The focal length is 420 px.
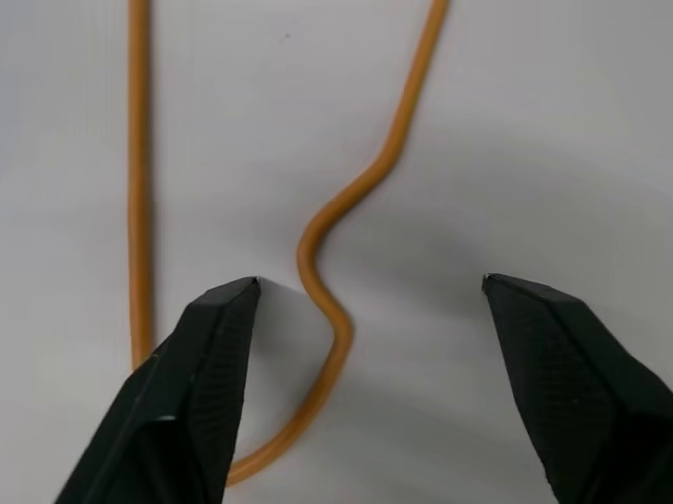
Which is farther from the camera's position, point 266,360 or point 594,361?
point 266,360

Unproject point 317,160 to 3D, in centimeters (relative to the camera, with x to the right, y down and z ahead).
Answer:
(-0.4, -2.2, 10.2)

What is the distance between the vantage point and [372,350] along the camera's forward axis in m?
0.099

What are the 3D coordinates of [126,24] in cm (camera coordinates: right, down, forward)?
(-5.1, -5.7, 10.3)

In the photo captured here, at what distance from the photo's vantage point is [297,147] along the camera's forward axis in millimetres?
102

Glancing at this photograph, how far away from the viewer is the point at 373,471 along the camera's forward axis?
92mm

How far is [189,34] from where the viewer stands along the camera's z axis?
10.4 cm

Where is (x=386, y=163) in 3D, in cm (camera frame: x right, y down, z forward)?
(1.3, -2.2, 10.1)

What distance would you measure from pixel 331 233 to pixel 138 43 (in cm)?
6.8

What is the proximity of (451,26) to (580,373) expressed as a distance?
0.087 meters

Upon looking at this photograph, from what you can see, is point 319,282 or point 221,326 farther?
point 319,282

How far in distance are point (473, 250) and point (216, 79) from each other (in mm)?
77

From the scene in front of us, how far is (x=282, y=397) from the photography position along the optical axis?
0.322 feet

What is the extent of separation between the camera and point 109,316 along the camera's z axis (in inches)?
3.94

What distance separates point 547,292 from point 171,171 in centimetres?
9.0

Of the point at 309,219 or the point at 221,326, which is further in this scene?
the point at 309,219

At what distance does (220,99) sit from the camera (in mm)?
103

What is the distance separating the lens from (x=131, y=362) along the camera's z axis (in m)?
0.100

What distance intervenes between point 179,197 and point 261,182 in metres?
0.020

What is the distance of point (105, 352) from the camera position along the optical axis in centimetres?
10.0

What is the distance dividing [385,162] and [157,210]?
5.7cm
